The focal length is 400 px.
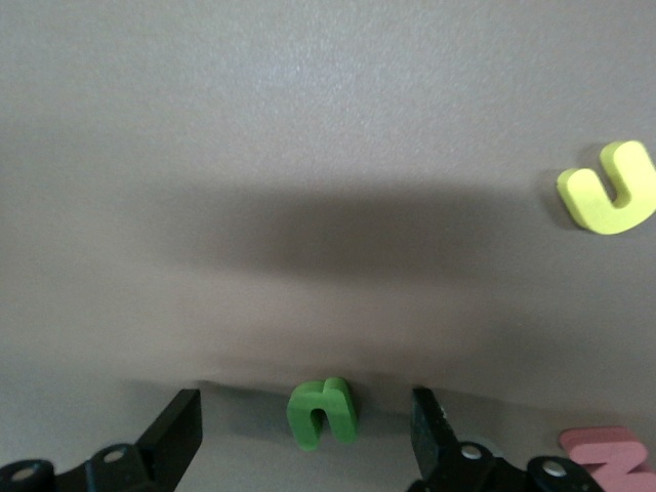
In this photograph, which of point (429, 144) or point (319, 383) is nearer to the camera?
point (429, 144)

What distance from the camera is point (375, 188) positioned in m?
0.128

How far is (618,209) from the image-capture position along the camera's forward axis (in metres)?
0.118

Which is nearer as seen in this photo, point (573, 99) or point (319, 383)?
point (573, 99)

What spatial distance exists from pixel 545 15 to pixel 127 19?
12.4cm

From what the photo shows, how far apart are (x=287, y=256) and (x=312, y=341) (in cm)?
3.2

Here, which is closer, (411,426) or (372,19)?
(372,19)

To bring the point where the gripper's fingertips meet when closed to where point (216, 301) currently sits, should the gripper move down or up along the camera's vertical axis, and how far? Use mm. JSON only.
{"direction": "up", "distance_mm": 44}

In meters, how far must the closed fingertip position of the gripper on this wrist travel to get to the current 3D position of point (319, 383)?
0.024

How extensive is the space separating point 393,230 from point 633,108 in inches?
3.11

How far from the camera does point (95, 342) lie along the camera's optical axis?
0.150 metres

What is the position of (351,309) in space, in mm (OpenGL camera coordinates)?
(7, -20, -138)

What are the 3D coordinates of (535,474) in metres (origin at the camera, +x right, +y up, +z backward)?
(0.050, -0.055, -0.096)

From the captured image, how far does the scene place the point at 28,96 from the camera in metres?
0.129

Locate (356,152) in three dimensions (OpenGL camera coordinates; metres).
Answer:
(0.008, 0.031, -0.126)

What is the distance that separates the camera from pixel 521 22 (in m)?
0.113

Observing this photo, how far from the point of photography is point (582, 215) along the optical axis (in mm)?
120

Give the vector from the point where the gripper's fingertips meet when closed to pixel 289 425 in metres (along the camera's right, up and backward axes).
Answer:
(-0.006, -0.005, 0.012)

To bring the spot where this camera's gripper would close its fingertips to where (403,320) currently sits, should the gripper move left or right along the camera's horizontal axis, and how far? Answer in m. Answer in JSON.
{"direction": "right", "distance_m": 0.035}

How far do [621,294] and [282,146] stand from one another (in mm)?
121

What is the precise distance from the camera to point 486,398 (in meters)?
0.143

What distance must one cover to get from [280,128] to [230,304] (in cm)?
6.3

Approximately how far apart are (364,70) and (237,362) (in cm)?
10.9

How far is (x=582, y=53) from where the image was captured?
0.374ft

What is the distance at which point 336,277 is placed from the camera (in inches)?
5.36
